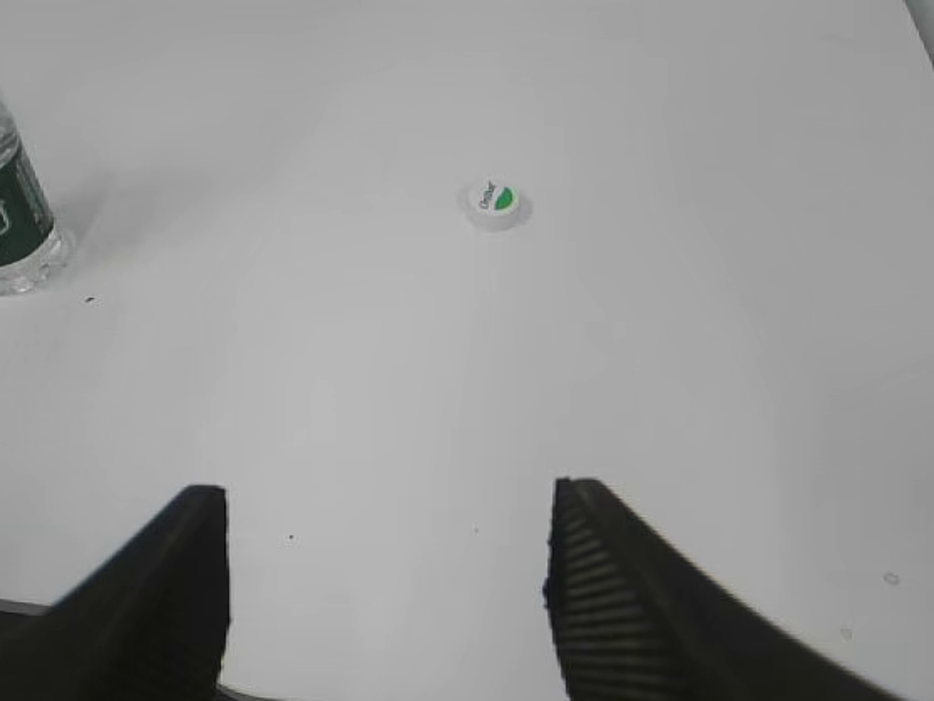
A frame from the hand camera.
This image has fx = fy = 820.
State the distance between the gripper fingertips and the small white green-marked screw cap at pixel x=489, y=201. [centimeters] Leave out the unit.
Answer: 38.4
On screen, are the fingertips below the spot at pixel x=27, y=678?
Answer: no
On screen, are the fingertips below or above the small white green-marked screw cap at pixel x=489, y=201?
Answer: below
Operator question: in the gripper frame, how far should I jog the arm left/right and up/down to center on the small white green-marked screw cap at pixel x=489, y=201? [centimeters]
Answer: right by 6.3 / down by 3.6
